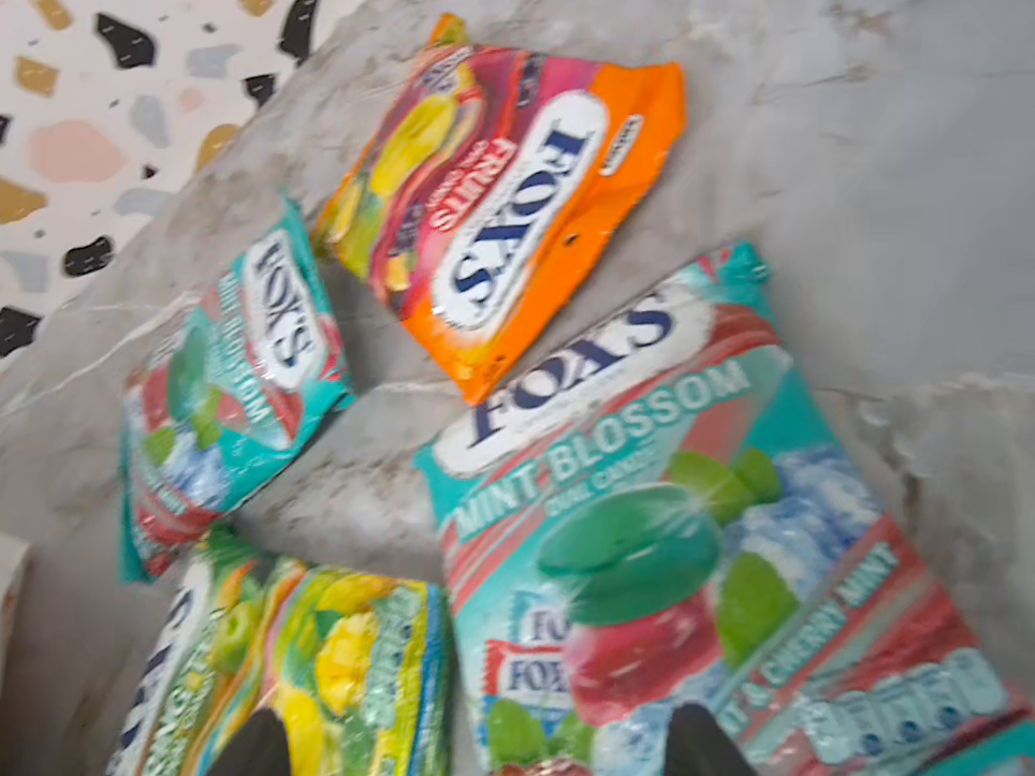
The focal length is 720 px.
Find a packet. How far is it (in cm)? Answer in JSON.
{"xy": [674, 554], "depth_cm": 19.1}
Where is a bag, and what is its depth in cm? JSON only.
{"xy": [237, 388], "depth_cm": 32.8}
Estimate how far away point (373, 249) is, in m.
0.32
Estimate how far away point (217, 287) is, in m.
0.38
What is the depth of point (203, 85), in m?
0.53
